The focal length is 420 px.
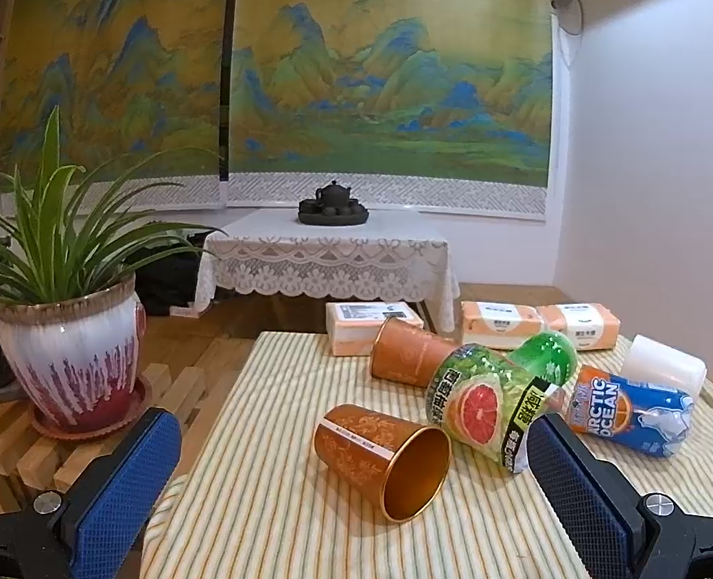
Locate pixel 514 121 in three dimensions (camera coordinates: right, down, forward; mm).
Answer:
(710, -756, 1698)

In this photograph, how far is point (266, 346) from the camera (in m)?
0.538

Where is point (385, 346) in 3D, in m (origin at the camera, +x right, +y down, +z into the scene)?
(0.030, 0.059, 0.435)

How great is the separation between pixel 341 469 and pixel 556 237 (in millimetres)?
1887

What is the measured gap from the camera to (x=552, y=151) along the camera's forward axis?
1.732m

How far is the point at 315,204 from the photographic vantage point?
141.1cm

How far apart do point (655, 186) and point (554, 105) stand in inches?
29.77

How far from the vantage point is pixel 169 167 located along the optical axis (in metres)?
1.753

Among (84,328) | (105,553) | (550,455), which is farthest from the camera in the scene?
(84,328)

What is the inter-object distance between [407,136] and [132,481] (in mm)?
1823

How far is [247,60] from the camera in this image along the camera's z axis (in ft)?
5.330

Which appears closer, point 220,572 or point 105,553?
point 105,553

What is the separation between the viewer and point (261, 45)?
1606 mm

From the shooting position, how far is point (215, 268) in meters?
1.205

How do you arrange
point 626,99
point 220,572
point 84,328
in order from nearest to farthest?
1. point 220,572
2. point 84,328
3. point 626,99

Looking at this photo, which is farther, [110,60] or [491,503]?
[110,60]

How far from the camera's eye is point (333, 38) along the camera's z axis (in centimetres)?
160.1

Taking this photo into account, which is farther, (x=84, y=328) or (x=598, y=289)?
(x=598, y=289)

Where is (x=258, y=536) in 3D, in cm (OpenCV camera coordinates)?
(-6.7, 16.9, 24.7)

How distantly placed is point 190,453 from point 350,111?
164.0 cm

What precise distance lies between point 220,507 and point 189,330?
1.132m

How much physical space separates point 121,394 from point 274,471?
179 mm

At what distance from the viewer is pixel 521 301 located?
1.691 m
